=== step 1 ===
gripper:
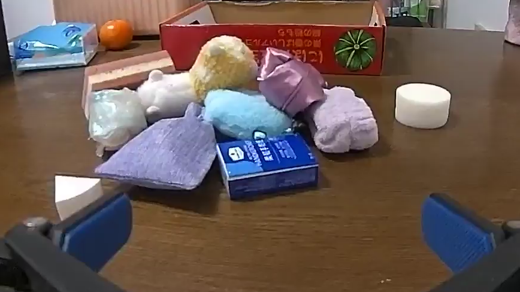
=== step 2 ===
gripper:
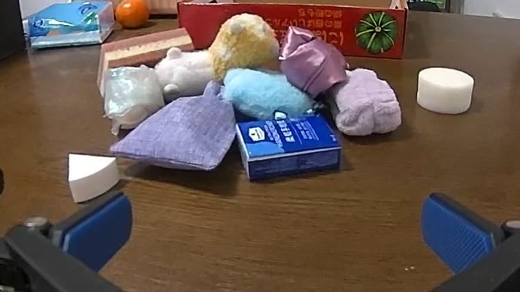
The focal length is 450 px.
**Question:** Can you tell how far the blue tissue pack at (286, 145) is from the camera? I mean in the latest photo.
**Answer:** about 33.9 centimetres

